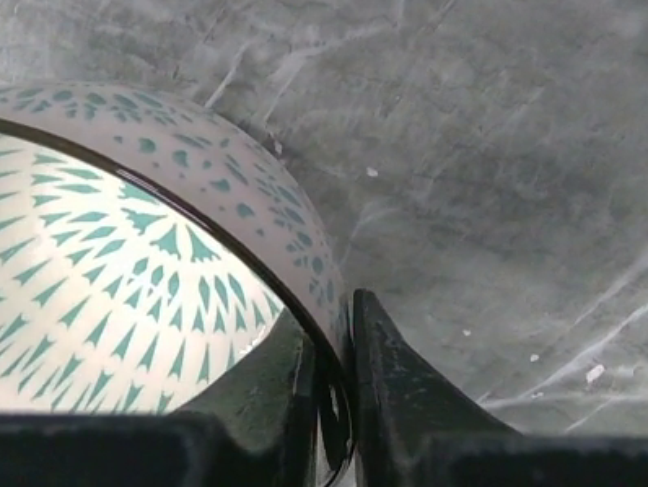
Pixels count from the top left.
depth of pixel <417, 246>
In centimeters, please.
18.5 centimeters

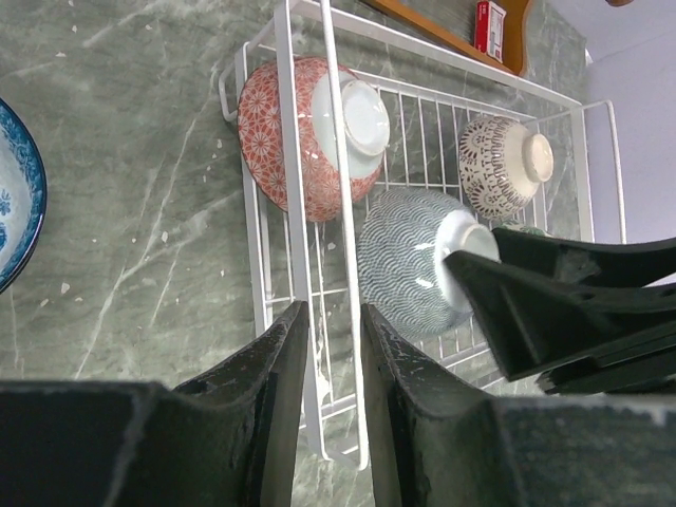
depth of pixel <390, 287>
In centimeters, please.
26.6 centimeters

